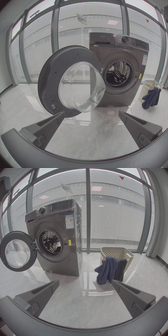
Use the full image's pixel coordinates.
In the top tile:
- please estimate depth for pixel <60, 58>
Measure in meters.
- 0.202 m.
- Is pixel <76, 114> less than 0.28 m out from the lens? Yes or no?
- No.
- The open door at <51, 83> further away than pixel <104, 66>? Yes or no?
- No.
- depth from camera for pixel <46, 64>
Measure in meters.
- 0.190 m.
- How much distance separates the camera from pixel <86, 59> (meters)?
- 0.296 m.
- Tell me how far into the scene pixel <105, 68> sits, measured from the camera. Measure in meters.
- 0.473 m.
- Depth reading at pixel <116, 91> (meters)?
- 0.563 m.
